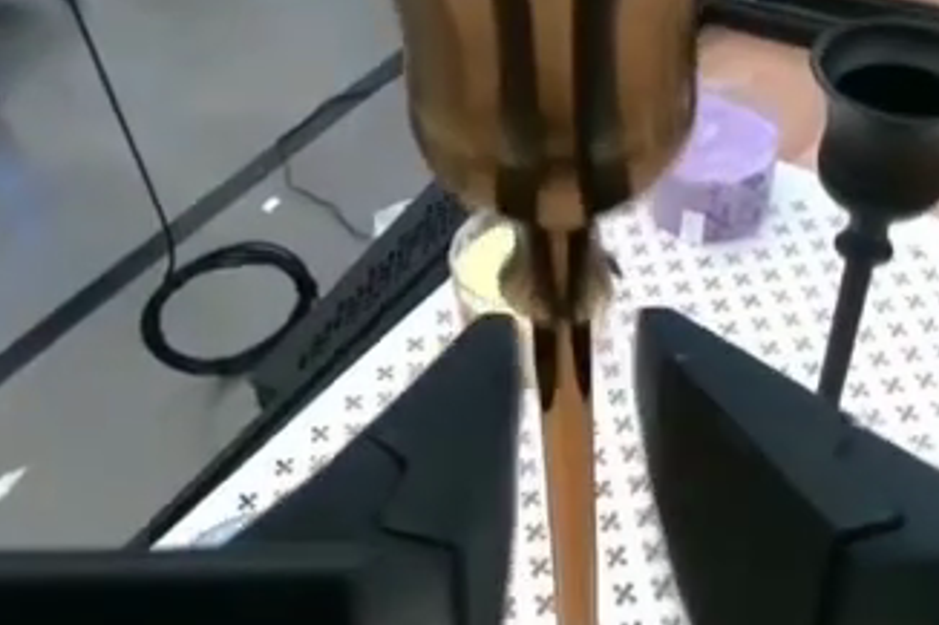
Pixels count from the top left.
Would lining up on the black holder seen at [911, 73] mean heading right? Return a boolean.
=> True
Estimate the vertical offset, in the tool frame, from the end-effector axis to the black holder seen at [911, 73].
=> Up: 16 mm
Project the fingertip-to-black holder seen at [911, 73] vector onto the approach axis: how long is it?
=> 66 mm
